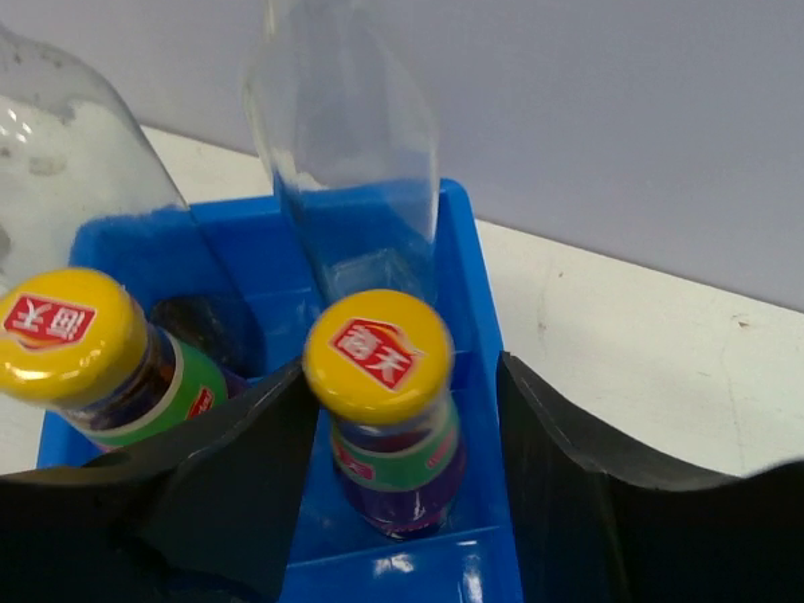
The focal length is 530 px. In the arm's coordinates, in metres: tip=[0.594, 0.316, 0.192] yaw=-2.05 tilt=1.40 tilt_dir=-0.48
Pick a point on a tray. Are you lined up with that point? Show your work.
Tray: at (454, 576)
Going straight down, the gripper lands at: (407, 368)
Gap right in the image ~ 0.022 m
Gap up in the image ~ -0.046 m
Image right, in the arm's axes = (cos(yaw), sin(yaw)) = (cos(-2.05), sin(-2.05)) = (-0.461, -0.887)
Image up, in the arm's axes = (-sin(yaw), cos(yaw)) = (0.887, -0.461)
Move = gap right * image right + gap up * image up = 0.022 * (-0.461, -0.887) + (-0.046) * (0.887, -0.461) = (-0.051, 0.002) m
Target = tip + move = (0.594, 0.316) + (-0.051, 0.002) = (0.543, 0.318) m
Distance to move = sqrt((-0.051)**2 + 0.002**2) = 0.051 m
Lined up (within 0.02 m)? 0.051 >= 0.02, so no
